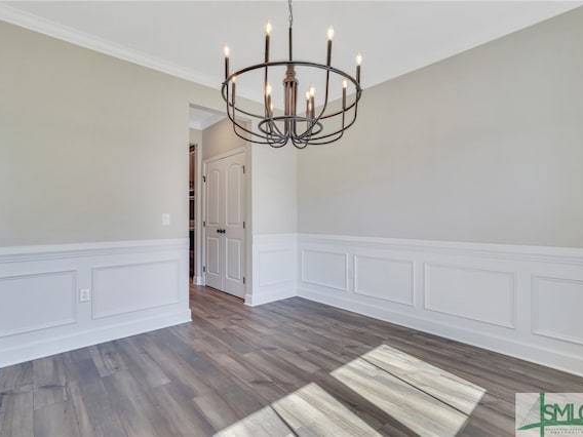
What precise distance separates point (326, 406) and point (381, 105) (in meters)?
3.00

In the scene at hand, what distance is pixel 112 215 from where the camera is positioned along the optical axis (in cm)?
288

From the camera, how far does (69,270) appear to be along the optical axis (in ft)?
8.74

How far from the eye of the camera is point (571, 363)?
7.34 feet

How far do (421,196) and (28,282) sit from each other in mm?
3612

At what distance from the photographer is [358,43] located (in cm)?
276

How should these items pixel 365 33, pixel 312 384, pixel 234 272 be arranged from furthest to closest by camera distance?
pixel 234 272 → pixel 365 33 → pixel 312 384

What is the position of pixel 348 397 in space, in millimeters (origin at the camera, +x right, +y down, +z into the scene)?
(369, 1160, 1956)

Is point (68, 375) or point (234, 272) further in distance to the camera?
point (234, 272)

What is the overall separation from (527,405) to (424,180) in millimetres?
1956

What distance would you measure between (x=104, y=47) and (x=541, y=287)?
14.0ft

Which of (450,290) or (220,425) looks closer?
(220,425)

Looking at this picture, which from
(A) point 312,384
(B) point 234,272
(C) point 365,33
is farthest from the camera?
(B) point 234,272

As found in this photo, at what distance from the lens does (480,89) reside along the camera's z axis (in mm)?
2678

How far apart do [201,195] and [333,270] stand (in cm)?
259

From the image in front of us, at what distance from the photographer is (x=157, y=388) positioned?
2071 millimetres

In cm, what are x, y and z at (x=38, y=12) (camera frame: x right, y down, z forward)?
(-199, -162, 239)

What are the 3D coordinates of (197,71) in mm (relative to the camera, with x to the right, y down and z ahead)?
(-1024, -1607, 3305)

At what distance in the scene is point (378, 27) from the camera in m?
2.53

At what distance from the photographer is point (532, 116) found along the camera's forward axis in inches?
94.8

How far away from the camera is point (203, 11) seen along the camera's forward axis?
7.68 feet

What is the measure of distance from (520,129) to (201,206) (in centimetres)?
435

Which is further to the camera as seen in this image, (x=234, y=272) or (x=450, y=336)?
(x=234, y=272)
